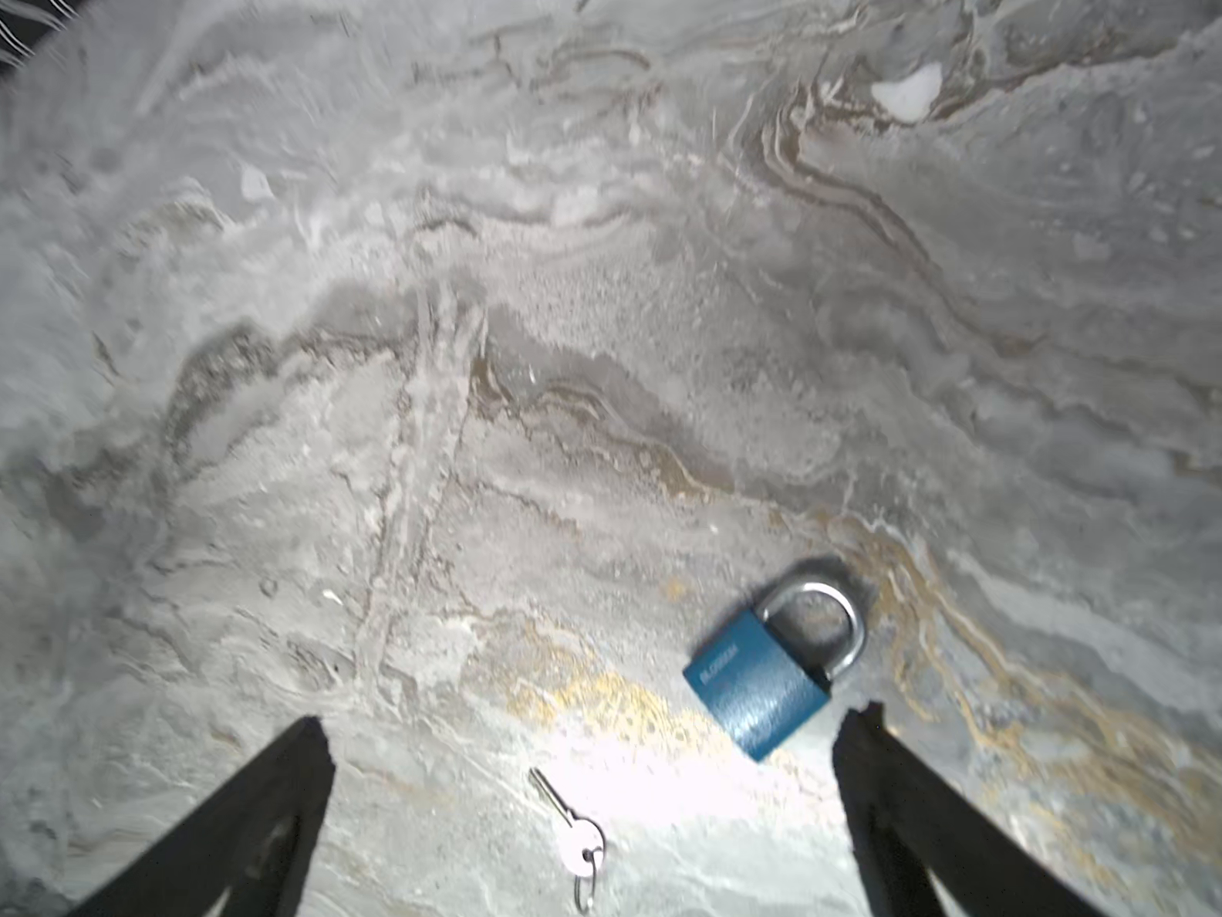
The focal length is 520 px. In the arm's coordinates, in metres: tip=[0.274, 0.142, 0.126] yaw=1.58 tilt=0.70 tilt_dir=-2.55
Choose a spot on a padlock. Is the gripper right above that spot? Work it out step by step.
Padlock: pixel (761, 692)
Going straight down, the gripper lands at: (706, 619)
Gap right in the picture ≈ 0.021 m
Gap up in the picture ≈ -0.019 m
Picture right, in the arm's axes = (cos(yaw), sin(yaw)) = (cos(1.58), sin(1.58)) = (-0.009, 1.000)
Picture up, in the arm's axes = (-sin(yaw), cos(yaw)) = (-1.000, -0.009)
Move = gap right × picture right + gap up × picture up = 0.021 × (-0.009, 1.000) + (-0.019) × (-1.000, -0.009) = (0.019, 0.021) m
Target = tip + move = (0.274, 0.142) + (0.019, 0.021) = (0.293, 0.163) m
Distance to move = √(0.019² + 0.021²) = 0.028 m
Lined up (within 0.02 m)? 0.028 ≥ 0.02, so no
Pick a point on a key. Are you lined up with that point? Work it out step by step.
Key: pixel (581, 837)
Going straight down, the gripper lands at: (706, 619)
Gap right in the picture ≈ -0.054 m
Gap up in the picture ≈ -0.088 m
Picture right, in the arm's axes = (cos(yaw), sin(yaw)) = (cos(1.58), sin(1.58)) = (-0.009, 1.000)
Picture up, in the arm's axes = (-sin(yaw), cos(yaw)) = (-1.000, -0.009)
Move = gap right × picture right + gap up × picture up = -0.054 × (-0.009, 1.000) + (-0.088) × (-1.000, -0.009) = (0.088, -0.053) m
Target = tip + move = (0.274, 0.142) + (0.088, -0.053) = (0.362, 0.089) m
Distance to move = √(0.088² + (-0.053)²) = 0.103 m
Lined up (within 0.02 m)? 0.103 ≥ 0.02, so no
